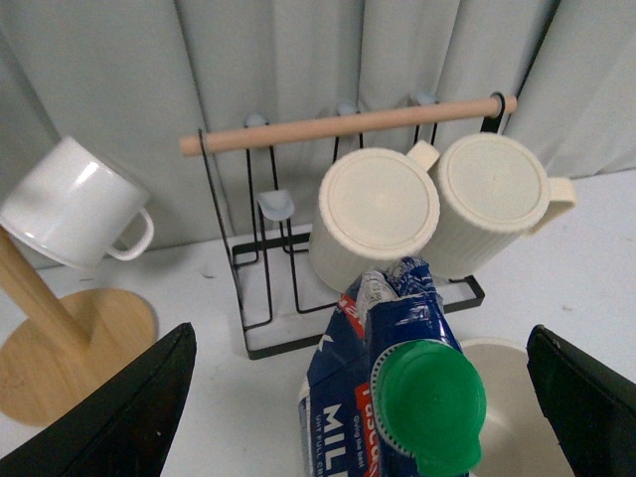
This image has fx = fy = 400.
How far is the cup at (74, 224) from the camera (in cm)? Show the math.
Physical span ≈ 6.7 cm
Opposite edges: (52, 258), (112, 169)
Span in pixels = √((112 - 52)² + (258 - 169)²) = 107 px
Depth = focal length × physical span / span in pixels = 400 × 6.7 / 107 = 25.0 cm
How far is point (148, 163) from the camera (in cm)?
32.8
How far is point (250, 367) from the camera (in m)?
0.337
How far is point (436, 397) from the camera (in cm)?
10.3
